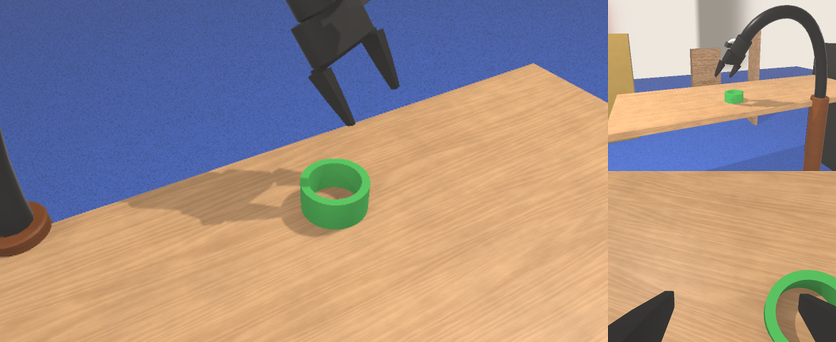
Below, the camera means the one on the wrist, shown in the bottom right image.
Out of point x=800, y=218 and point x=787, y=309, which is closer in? point x=787, y=309
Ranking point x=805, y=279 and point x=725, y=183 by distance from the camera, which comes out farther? point x=725, y=183
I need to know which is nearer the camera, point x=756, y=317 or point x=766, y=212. point x=756, y=317
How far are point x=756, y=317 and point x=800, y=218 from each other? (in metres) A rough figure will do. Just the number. 0.16
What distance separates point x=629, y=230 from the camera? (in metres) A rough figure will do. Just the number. 0.35
